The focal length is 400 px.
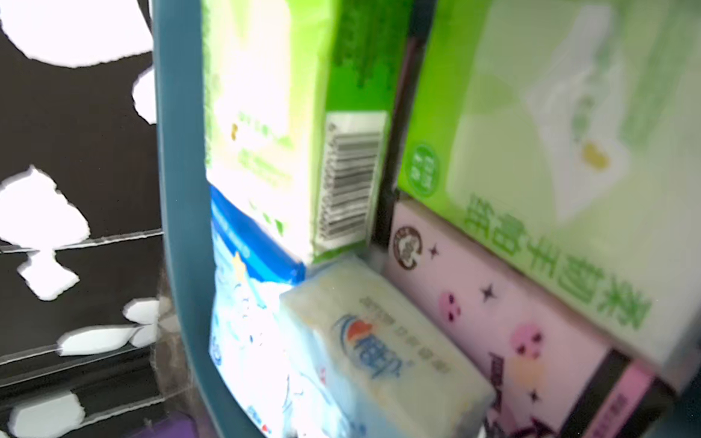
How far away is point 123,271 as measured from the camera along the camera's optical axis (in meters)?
0.569

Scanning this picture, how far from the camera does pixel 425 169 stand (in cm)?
9.5

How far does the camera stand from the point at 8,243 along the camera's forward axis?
0.464 meters

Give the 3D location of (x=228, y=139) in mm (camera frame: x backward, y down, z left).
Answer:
(-117, -19, 32)

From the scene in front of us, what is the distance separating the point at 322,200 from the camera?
3.80 inches

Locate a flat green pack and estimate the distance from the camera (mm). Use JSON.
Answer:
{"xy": [620, 132], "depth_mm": 61}

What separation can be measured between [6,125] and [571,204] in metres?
0.441

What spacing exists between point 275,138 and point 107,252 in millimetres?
511

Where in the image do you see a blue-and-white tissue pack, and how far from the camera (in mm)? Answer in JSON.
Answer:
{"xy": [390, 382], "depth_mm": 83}

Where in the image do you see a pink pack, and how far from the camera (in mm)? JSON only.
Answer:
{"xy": [528, 345], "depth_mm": 77}

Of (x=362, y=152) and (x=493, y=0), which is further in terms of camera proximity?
(x=362, y=152)

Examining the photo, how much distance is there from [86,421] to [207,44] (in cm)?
72.4

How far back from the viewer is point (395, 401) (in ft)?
0.264

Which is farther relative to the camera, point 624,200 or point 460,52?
point 460,52

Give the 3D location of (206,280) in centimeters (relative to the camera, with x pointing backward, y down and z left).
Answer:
(-18.2, 2.5, 6.0)

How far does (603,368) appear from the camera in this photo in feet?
0.217

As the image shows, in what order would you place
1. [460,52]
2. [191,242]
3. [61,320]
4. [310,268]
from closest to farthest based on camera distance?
[460,52]
[310,268]
[191,242]
[61,320]

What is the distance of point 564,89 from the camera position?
67 millimetres

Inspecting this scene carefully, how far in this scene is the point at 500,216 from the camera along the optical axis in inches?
3.15

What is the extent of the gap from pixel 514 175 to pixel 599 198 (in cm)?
1.7
